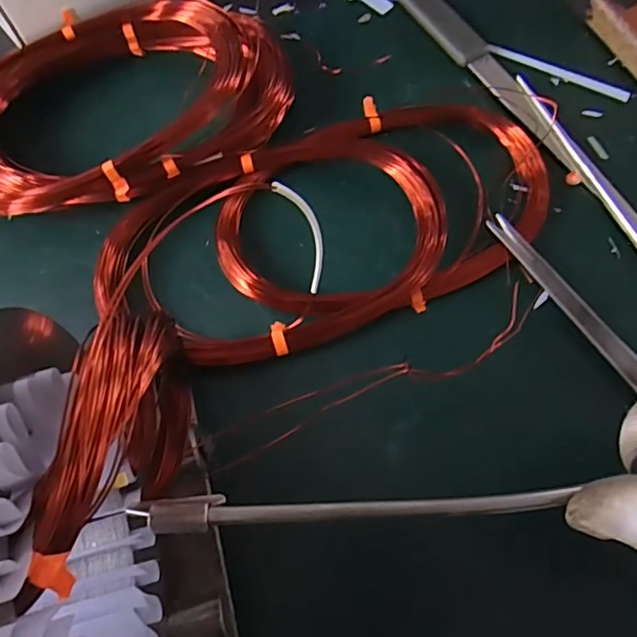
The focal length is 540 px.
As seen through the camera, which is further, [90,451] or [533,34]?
[533,34]

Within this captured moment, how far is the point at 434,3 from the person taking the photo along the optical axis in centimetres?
40.3

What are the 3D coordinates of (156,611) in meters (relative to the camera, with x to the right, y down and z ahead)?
(-0.060, 0.108, 0.201)

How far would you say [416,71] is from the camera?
38.3 cm

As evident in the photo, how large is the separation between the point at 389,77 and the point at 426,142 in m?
0.061

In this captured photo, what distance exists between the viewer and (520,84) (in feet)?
1.214

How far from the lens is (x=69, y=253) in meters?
0.343

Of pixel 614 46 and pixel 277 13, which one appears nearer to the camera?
pixel 614 46

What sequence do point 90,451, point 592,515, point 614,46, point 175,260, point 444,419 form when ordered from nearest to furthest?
point 90,451
point 592,515
point 444,419
point 175,260
point 614,46

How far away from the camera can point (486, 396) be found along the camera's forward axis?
30.3 centimetres

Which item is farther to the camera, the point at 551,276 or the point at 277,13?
the point at 277,13

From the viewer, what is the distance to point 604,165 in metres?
0.354

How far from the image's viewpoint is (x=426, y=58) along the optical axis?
38.8 cm

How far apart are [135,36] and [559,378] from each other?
0.362 m

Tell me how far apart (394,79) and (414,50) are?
0.032 metres

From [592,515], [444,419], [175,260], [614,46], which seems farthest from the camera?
[614,46]

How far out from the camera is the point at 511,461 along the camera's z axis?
0.299 m

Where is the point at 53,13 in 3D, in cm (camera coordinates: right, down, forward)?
(-18.5, -21.3, 37.9)

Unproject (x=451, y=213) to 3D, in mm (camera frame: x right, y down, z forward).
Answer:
(83, -66, 339)

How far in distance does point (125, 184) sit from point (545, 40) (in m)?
0.316

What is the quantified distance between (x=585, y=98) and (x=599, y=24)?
5.6 cm

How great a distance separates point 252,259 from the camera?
0.336 meters

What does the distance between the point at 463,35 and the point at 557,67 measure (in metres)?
0.071
